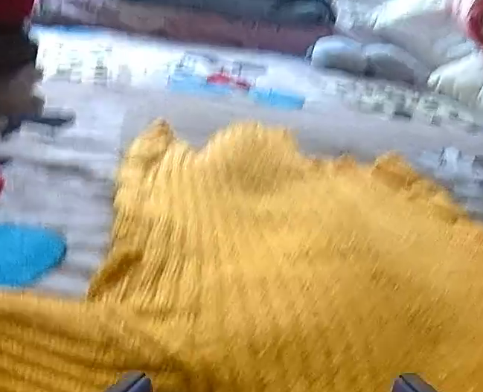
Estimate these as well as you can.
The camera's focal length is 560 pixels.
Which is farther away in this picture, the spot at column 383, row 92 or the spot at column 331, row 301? the spot at column 383, row 92
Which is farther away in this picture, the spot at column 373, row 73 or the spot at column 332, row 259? the spot at column 373, row 73
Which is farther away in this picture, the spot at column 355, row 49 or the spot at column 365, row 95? the spot at column 355, row 49
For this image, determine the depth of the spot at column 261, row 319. 0.218 m
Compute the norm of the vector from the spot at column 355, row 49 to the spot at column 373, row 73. 0.068 m
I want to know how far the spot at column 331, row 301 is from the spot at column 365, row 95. 0.705 m
